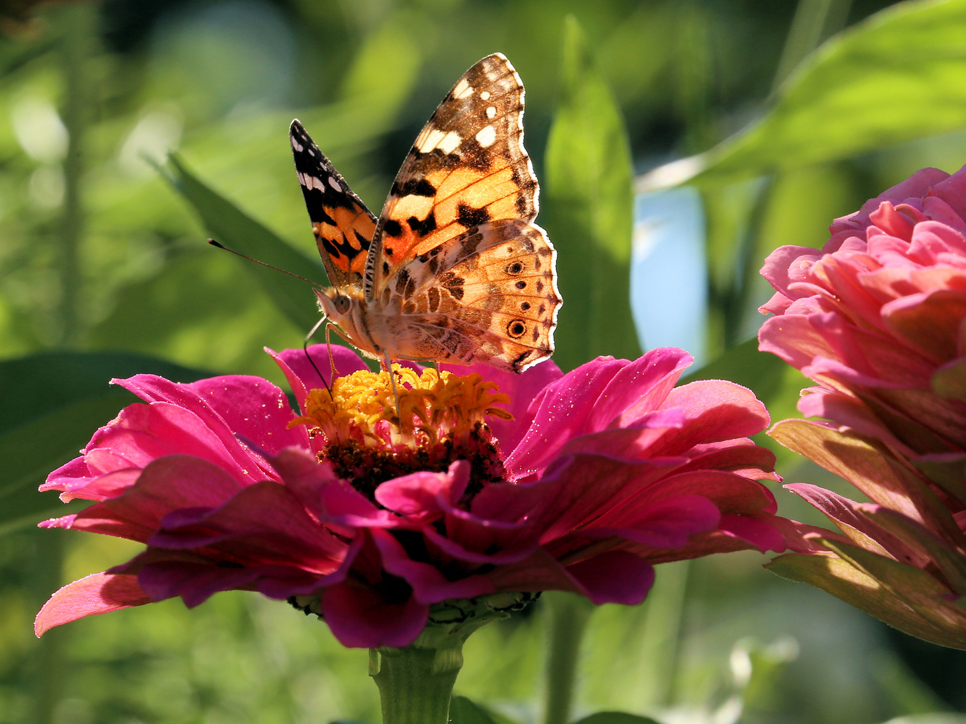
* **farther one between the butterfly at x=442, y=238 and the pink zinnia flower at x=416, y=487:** the butterfly
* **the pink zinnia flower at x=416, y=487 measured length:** 0.065 m
